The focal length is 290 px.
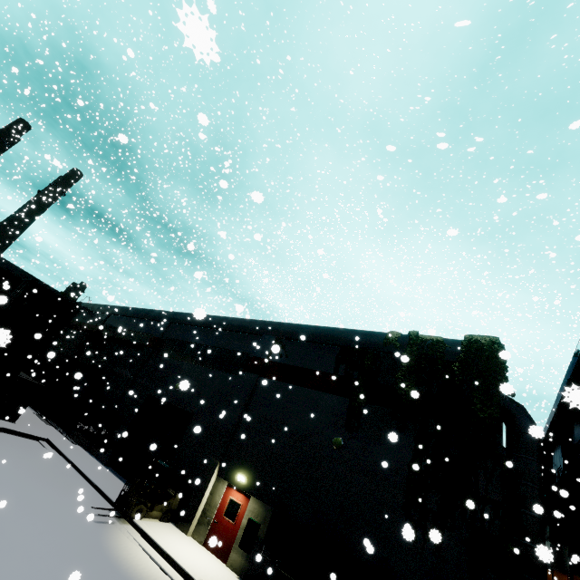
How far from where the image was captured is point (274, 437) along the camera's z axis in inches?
541

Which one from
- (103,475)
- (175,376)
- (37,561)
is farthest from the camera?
(175,376)

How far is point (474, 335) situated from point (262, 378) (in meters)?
10.5

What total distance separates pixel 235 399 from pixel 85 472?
323 inches

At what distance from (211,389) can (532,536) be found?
14942 mm

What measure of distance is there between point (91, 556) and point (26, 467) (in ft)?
24.2

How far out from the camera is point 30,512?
9.66 metres

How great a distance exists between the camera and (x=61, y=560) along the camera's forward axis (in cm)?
799

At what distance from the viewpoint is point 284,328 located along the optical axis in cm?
1738

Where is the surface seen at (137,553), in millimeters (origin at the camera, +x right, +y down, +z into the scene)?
(-5315, 9163, 10094)

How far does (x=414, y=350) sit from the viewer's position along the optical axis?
1277cm

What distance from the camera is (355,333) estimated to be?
14.9 meters

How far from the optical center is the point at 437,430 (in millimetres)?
10844

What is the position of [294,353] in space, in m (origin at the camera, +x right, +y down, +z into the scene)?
(0.28, 3.55, 16.12)

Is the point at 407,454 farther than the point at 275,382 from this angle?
No

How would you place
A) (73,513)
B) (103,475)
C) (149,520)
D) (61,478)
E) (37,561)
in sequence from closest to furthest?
1. (37,561)
2. (73,513)
3. (149,520)
4. (61,478)
5. (103,475)

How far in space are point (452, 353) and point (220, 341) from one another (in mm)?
13800

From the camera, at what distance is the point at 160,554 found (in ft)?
34.3

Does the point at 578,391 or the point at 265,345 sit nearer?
the point at 578,391

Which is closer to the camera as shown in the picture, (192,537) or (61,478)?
(192,537)

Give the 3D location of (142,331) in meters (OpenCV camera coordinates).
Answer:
(-12.84, 3.59, 25.28)

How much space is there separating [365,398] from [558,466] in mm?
28455

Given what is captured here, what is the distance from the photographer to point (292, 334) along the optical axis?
16.8 meters
